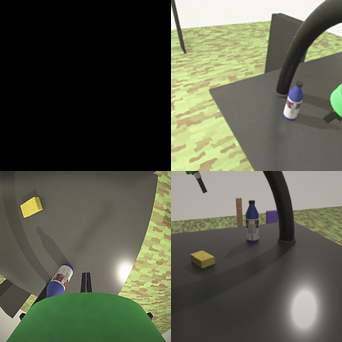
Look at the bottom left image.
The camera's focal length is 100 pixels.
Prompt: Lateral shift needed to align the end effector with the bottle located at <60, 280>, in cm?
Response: About 9.6cm left, I think.

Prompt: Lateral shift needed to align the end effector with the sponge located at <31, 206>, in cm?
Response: About 21.2cm left, I think.

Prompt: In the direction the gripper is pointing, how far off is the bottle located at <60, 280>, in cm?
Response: Roughly 18.8cm.

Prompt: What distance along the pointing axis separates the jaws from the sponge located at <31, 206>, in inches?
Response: 8.1in along the approach axis.

